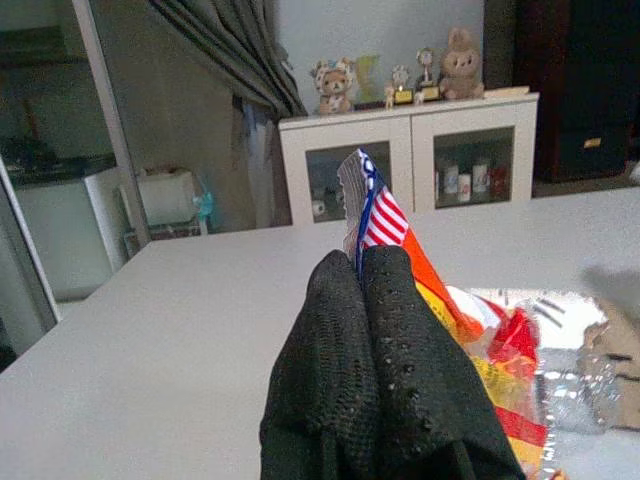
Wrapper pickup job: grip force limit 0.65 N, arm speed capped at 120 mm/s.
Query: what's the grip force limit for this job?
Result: The grip force limit is 0.65 N.
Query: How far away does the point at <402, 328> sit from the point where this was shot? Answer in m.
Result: Close to 0.064 m.
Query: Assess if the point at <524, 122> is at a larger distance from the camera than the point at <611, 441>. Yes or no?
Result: yes
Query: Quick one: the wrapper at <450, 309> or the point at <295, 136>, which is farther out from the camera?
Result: That would be the point at <295, 136>.
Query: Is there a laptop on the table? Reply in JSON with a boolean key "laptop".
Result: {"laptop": false}
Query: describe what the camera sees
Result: Black gripper fingers hold a colourful plastic wrapper over a white table, with a white cabinet topped by plush toys and trophies in the background.
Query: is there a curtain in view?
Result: Yes, a grey one.
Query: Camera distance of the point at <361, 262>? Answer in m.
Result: 0.089 m or so.
